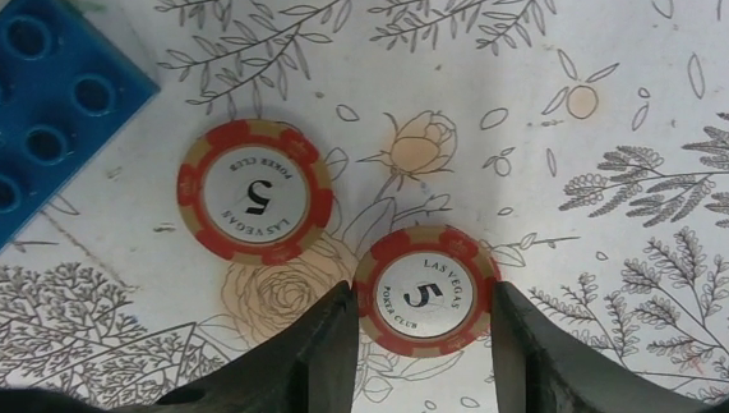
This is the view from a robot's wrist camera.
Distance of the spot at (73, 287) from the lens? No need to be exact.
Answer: About 157 mm
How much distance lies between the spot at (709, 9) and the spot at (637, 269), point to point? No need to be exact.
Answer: About 78 mm
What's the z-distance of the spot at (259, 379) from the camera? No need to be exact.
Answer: About 84 mm
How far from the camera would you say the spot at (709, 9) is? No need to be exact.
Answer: About 143 mm
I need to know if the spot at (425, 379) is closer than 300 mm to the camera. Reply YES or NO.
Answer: YES
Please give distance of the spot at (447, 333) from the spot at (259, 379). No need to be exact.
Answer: About 80 mm
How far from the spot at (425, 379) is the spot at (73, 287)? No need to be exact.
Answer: About 104 mm
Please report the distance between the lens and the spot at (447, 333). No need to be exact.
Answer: About 153 mm
